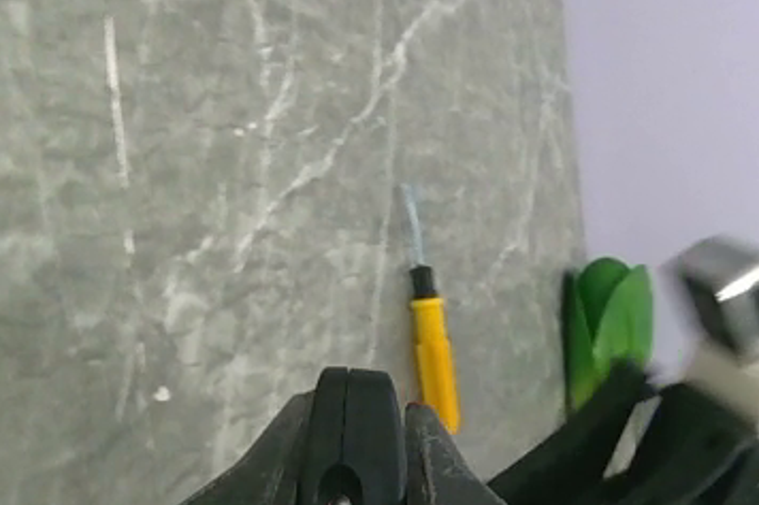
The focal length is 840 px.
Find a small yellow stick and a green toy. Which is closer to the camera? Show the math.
Small yellow stick: at (433, 352), depth: about 47.5 cm
Green toy: at (608, 322), depth: about 69.8 cm
Compare the depths: 47.5 < 69.8
Closer to the camera: small yellow stick
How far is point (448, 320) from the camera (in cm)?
52.6
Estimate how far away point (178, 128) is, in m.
0.32
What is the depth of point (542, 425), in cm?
66.4
